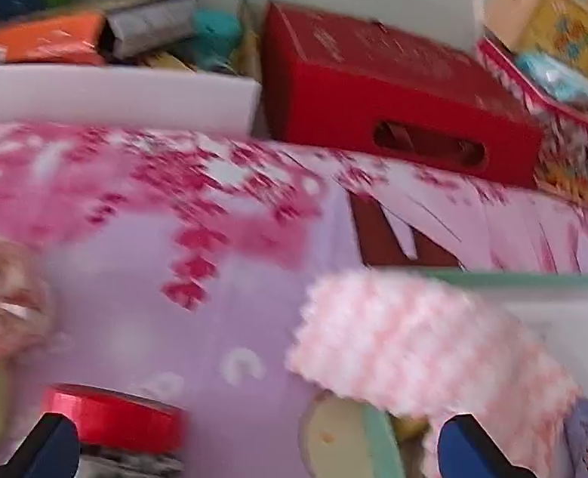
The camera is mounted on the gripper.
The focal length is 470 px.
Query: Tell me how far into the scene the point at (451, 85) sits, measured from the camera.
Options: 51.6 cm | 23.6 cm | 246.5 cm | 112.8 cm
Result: 51.6 cm
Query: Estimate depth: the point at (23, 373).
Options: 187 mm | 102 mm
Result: 187 mm
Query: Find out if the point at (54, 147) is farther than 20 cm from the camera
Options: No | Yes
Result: Yes
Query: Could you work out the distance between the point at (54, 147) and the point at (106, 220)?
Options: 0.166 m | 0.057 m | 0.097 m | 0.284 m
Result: 0.097 m
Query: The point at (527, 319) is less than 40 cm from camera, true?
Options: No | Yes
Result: Yes
